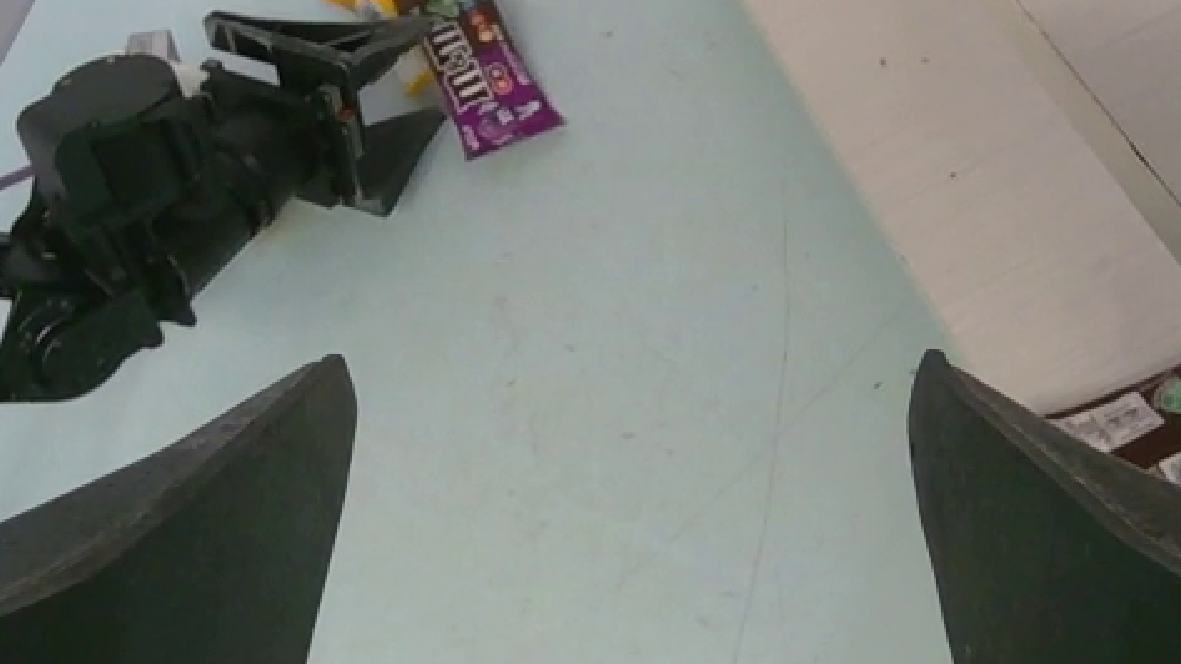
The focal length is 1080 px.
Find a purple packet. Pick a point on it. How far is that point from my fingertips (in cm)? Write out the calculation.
Where the fingertips would meet: at (626, 384), depth ~ 14.9 cm
Purple packet: at (500, 111), depth ~ 66.8 cm
Forward = object depth - fingertip depth = 66.8 - 14.9 = 51.9 cm
Right of the fingertips ~ -8.4 cm
Down from the fingertips ~ -11.1 cm
Total distance = sqrt(forward**2 + right**2 + down**2) = sqrt(51.9**2 + (-8.4)**2 + (-11.1)**2) = 53.7 cm
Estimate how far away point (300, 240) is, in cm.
68.5
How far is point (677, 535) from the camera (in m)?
0.536
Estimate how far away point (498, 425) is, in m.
0.590
